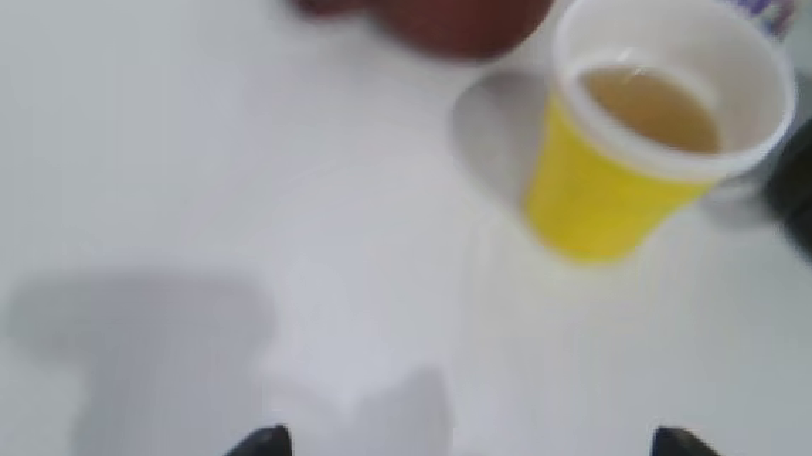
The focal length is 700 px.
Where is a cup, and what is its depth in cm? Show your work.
Pixel: (605, 186)
Endpoints: (548, 107), (774, 146)
Size in the image = sqrt((774 - 548)^2 + (146 - 107)^2) = 229 px
Actual size ≈ 6.6 cm
Distance = focal length * actual size / size in the image = 700 * 6.6 / 229 = 20.2 cm
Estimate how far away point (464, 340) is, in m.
0.240
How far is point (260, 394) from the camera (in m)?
0.221
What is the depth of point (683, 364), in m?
0.249
